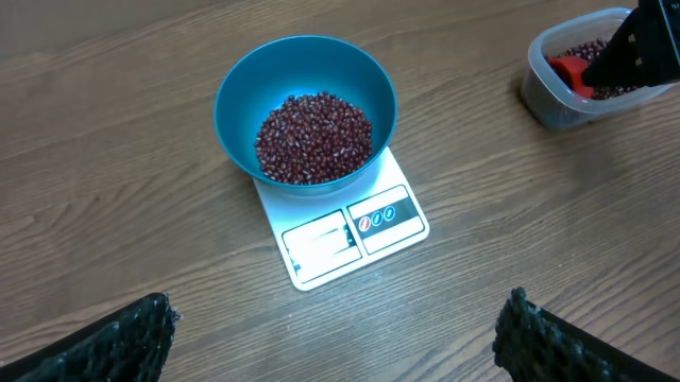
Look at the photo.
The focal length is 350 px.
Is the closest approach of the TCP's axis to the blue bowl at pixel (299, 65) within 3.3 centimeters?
Nope
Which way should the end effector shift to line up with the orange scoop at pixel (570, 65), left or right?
right
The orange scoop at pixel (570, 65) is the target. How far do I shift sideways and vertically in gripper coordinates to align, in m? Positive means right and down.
0.251, -0.032
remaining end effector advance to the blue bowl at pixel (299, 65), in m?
0.320
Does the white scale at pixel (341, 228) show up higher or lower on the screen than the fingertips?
Higher
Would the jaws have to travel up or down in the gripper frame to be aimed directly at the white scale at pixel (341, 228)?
down
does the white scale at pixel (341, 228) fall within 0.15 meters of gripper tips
Nope
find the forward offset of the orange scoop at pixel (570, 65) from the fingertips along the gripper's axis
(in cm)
32.9
